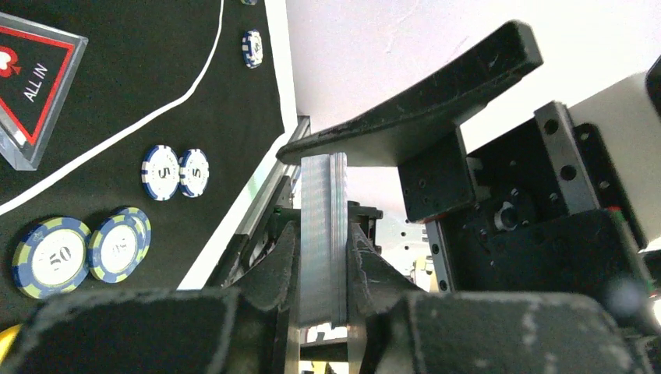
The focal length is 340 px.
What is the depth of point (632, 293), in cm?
10.4
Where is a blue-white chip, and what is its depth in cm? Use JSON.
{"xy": [49, 265], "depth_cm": 15.9}
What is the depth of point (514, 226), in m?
0.146
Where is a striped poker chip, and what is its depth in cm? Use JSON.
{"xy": [251, 42], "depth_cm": 37.6}
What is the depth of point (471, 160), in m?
0.167
